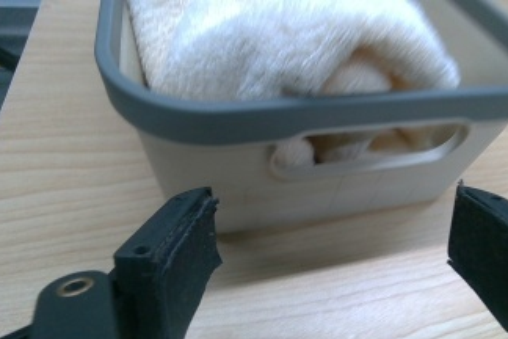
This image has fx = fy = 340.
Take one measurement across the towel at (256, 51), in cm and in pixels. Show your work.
Physical span ≈ 13.3 cm
Edges: (138, 51), (446, 51)
Apparent span = 446 - 138 = 308 px
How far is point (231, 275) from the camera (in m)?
0.168
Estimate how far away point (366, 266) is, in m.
0.180
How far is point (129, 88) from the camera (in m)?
0.104
